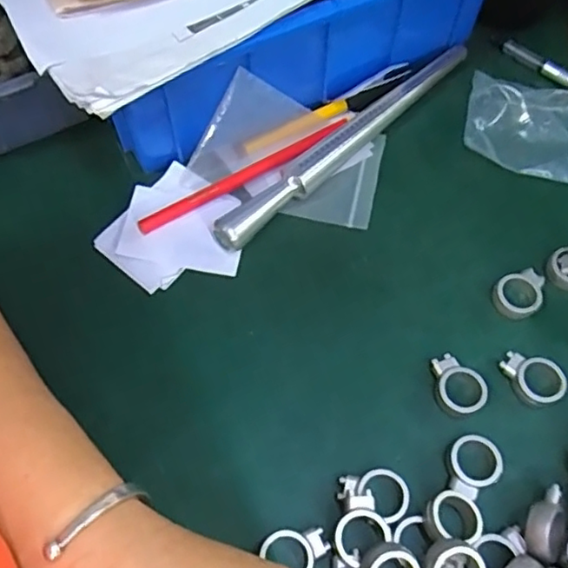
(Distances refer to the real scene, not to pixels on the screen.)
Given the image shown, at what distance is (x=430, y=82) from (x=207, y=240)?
0.198 m

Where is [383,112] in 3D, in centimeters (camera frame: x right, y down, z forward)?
(6.7, -11.6, 39.6)

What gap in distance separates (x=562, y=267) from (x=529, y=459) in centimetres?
11.7

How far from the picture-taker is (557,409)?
0.317 m

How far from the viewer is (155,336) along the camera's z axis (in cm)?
34.1

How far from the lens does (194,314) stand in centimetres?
34.5

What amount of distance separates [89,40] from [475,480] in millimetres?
309

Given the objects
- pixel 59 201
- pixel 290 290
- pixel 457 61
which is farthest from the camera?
pixel 457 61

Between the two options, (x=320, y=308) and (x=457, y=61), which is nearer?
(x=320, y=308)

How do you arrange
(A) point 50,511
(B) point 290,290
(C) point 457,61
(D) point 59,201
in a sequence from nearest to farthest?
(A) point 50,511 → (B) point 290,290 → (D) point 59,201 → (C) point 457,61

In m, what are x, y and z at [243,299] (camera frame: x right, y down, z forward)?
(-0.024, 0.009, 0.349)

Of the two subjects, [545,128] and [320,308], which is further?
[545,128]

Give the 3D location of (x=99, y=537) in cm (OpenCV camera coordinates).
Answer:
(-6.1, 8.3, 19.4)

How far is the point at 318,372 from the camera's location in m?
0.329

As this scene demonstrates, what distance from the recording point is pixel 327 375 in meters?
0.327

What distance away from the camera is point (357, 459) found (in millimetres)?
303

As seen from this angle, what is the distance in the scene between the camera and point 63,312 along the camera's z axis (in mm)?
349

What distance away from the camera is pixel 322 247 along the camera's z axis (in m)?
0.363

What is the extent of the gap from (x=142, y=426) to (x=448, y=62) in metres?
0.326

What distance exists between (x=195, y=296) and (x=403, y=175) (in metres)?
0.159

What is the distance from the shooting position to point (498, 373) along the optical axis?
1.062 ft

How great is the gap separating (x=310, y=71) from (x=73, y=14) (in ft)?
0.481

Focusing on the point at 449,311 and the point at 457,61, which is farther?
the point at 457,61
